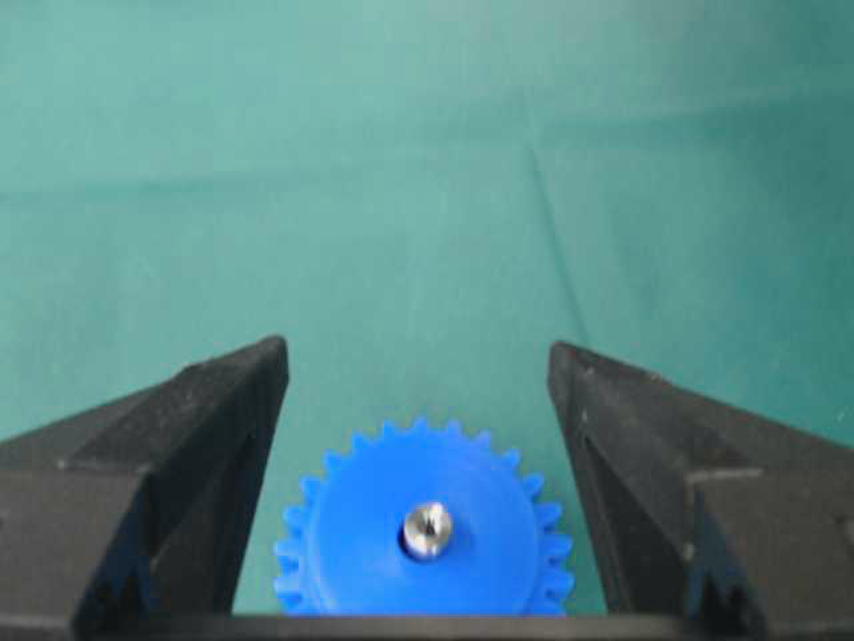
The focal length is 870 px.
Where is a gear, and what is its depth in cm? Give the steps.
Pixel: (360, 534)
Endpoints: (284, 516), (559, 516)
Size in pixels = 559 − 284 = 275 px
Real size ≈ 7.4 cm
Distance from the camera = focal length × real size / size in pixels = 870 × 7.4 / 275 = 23.4 cm
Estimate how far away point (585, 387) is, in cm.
14.1
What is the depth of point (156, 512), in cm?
9.8
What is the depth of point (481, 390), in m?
0.29
